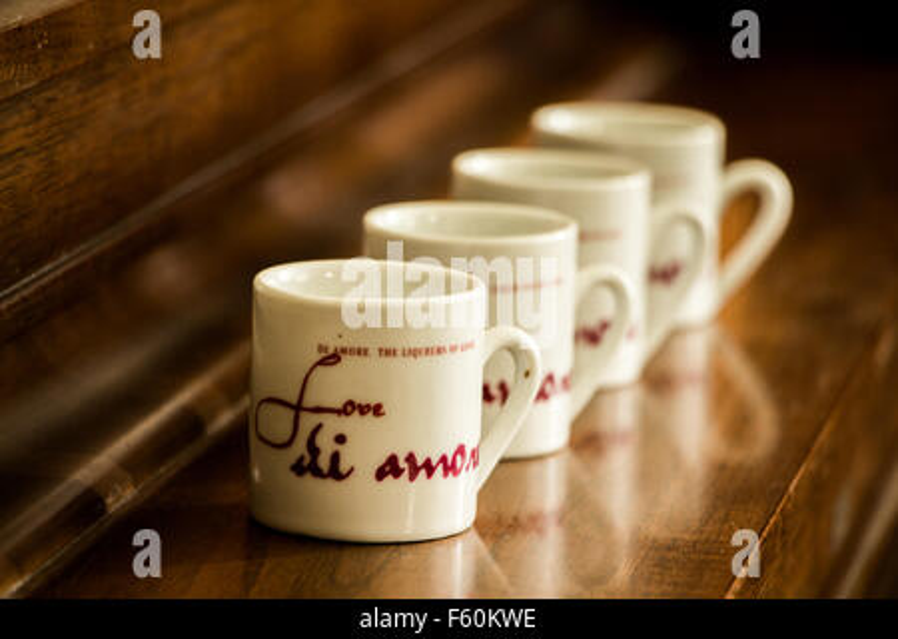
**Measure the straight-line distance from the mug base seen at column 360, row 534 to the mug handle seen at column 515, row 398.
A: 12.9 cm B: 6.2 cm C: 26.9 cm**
B

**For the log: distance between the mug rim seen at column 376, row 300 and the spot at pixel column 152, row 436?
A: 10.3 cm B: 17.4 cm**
A

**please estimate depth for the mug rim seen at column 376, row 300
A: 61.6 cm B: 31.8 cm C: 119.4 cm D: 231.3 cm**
A

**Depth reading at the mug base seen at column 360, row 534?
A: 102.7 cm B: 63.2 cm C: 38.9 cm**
B

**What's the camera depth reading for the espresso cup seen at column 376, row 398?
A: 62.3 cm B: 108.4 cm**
A

